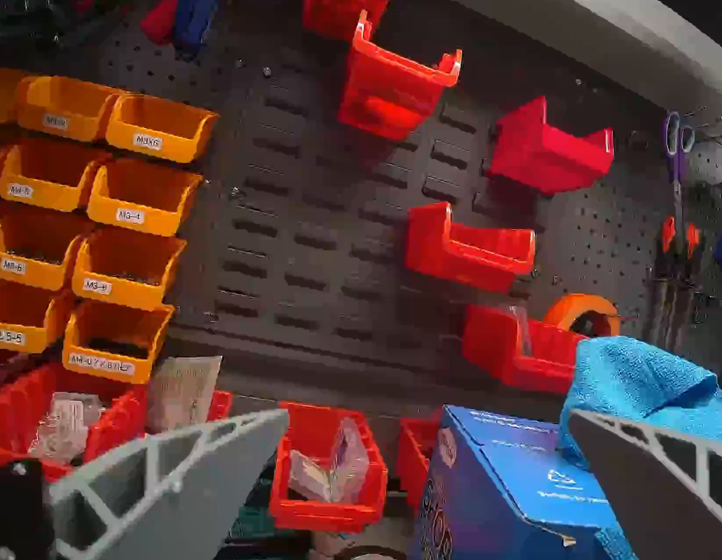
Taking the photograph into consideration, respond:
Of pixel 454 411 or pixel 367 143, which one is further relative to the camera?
pixel 367 143

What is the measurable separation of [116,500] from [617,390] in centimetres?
29.7

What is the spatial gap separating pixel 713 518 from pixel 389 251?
0.51 meters

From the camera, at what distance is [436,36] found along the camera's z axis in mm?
557

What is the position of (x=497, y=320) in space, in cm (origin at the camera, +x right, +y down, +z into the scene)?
(15.8, 4.7, 48.0)

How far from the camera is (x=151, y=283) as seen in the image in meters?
0.49

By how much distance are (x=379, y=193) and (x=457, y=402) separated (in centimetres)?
30.7

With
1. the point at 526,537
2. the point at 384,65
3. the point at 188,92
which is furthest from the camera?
the point at 188,92

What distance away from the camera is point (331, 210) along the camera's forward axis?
21.41 inches

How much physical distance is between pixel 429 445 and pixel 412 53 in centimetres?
51.6

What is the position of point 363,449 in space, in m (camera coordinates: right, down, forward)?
(0.000, 0.175, 0.433)

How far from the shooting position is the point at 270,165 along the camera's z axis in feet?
1.73

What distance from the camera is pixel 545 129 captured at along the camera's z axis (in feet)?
1.46

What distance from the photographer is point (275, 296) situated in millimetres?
537

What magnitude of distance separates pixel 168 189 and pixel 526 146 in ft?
1.35

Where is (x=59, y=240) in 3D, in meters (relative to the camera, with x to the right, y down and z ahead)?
(-0.324, -0.043, 0.453)

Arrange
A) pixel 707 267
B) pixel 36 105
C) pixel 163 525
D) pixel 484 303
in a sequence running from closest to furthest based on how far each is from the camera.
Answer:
pixel 163 525
pixel 36 105
pixel 484 303
pixel 707 267

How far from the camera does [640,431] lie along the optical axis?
0.08 metres

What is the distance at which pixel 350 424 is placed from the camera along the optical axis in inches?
19.03

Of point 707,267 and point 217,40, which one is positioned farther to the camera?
point 707,267

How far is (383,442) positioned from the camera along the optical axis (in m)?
0.54

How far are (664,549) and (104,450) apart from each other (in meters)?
0.41

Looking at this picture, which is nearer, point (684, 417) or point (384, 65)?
point (684, 417)
